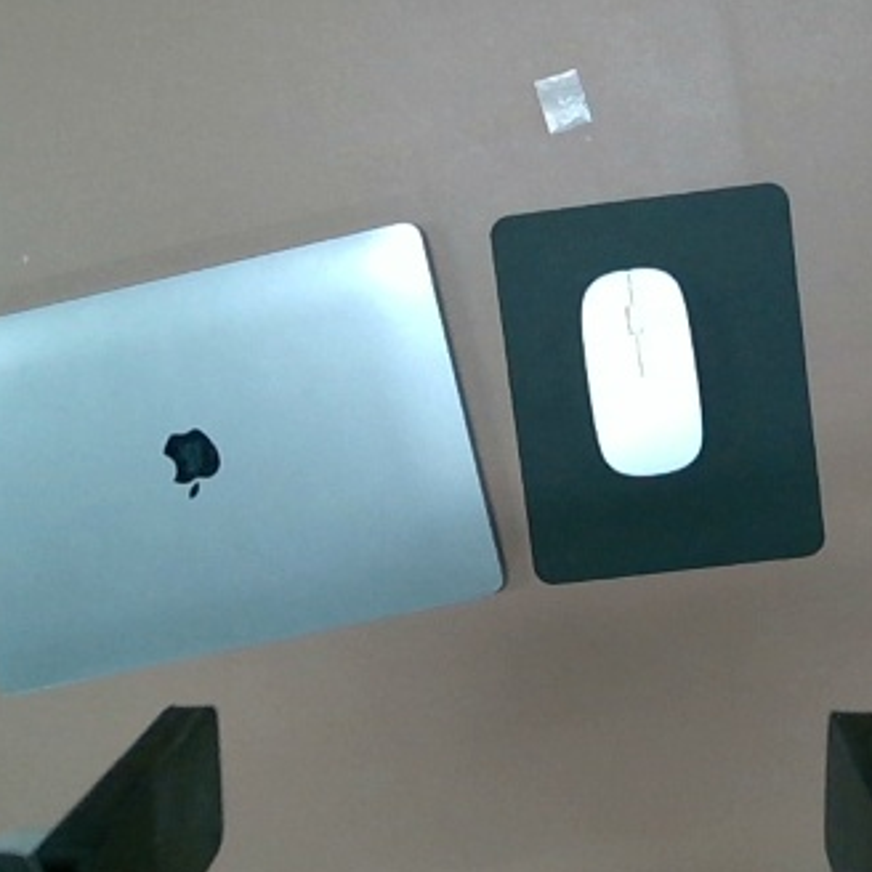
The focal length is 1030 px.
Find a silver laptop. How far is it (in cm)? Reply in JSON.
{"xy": [206, 461], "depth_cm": 57.6}
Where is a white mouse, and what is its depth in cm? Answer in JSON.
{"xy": [639, 346], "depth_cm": 56.7}
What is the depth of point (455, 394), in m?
0.566
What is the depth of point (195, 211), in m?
0.572
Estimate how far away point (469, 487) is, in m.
0.571
